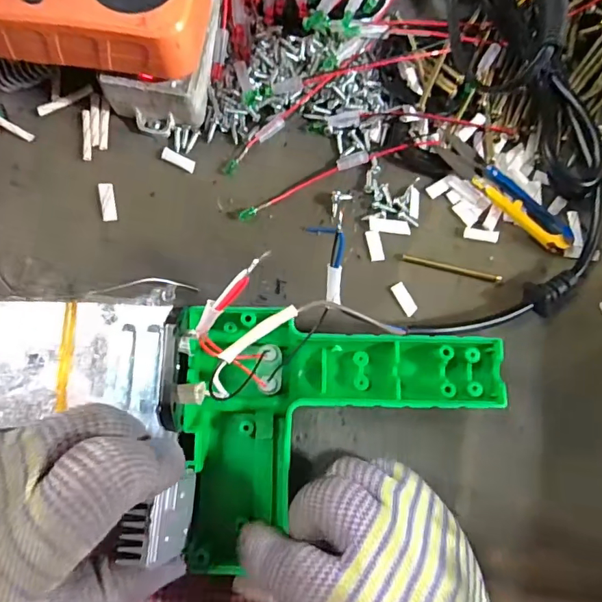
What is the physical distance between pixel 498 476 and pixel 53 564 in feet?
0.690

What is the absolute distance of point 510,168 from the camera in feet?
0.920

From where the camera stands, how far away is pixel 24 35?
0.702 feet

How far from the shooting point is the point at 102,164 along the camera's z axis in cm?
26.2

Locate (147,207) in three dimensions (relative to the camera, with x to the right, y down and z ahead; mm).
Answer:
(-86, -53, 260)

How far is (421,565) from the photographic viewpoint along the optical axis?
0.177m

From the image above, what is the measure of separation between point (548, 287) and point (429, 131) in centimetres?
11.4

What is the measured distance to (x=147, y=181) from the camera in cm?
26.3

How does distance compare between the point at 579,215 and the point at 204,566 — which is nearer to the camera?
the point at 204,566

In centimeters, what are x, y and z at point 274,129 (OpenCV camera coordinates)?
(-1.5, -10.1, 27.2)

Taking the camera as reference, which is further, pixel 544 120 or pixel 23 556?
pixel 544 120

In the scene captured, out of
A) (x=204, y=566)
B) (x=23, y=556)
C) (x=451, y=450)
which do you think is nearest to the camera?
(x=23, y=556)

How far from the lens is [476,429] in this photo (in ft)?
0.823

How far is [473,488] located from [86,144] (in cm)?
28.2

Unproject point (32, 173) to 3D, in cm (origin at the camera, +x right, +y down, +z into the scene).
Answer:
(-15.0, -7.1, 25.9)

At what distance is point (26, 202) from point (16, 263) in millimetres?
35

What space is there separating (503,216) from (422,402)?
0.131m

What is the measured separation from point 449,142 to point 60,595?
285mm

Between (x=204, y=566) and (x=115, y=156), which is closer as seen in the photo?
(x=204, y=566)

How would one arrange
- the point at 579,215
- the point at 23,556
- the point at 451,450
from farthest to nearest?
1. the point at 579,215
2. the point at 451,450
3. the point at 23,556

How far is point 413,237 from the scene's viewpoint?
27.1cm

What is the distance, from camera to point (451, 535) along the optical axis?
198 mm

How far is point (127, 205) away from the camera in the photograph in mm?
258
